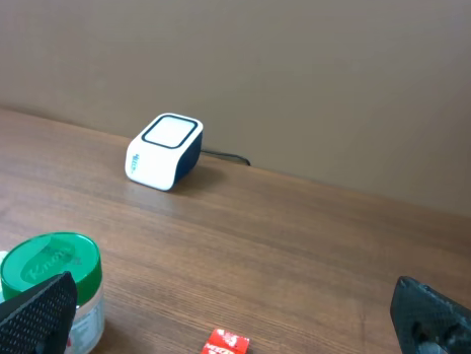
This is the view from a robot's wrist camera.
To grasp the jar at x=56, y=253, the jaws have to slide left.
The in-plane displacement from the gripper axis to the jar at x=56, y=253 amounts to 5.3 in to the left and 3.5 in down.
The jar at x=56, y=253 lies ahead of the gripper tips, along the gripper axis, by 4.9 in.
